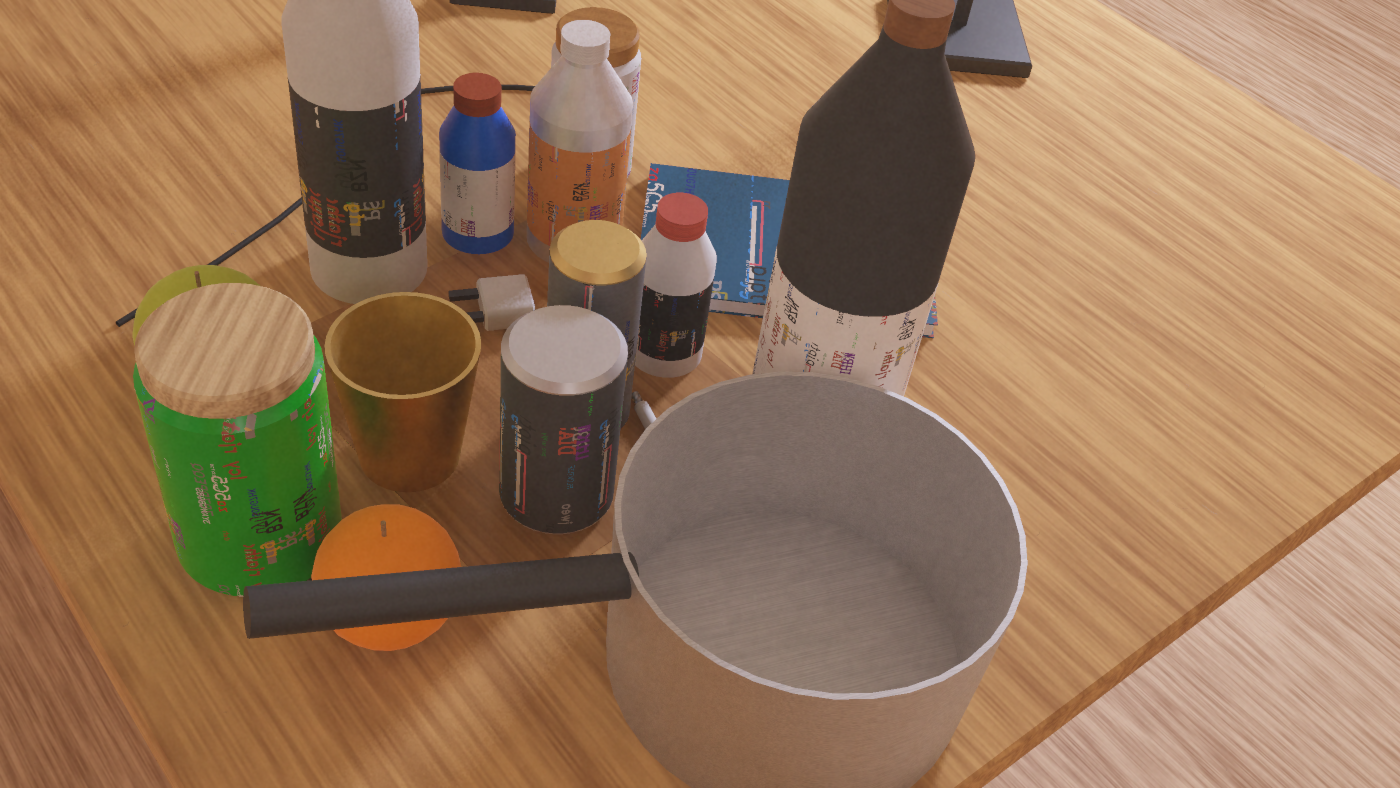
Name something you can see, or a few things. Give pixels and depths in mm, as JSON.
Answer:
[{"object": "bottle", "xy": [870, 209], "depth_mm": 678}, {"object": "jar", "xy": [238, 433], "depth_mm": 657}]

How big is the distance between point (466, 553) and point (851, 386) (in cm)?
23.2

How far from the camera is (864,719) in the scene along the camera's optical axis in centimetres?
62.8

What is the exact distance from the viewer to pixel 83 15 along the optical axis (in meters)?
1.105

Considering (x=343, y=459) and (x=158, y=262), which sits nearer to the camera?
(x=343, y=459)

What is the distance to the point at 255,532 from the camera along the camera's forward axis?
0.709 m

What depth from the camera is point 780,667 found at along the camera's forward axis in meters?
0.753

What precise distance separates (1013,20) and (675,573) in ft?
2.204

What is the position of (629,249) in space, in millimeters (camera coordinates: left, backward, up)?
(39, -775, 79)

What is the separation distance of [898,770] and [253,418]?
34.9cm

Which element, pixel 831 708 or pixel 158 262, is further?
pixel 158 262

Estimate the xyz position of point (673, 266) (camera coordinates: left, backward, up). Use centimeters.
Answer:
(1.6, -83.7, 7.5)

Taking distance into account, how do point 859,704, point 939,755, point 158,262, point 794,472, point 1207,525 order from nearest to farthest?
point 859,704 < point 939,755 < point 794,472 < point 1207,525 < point 158,262

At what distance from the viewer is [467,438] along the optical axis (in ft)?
2.773

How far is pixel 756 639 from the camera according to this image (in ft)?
2.505

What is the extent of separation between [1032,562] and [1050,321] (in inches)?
8.54

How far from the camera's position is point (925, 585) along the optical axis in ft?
2.624

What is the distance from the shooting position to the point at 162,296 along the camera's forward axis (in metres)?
0.798
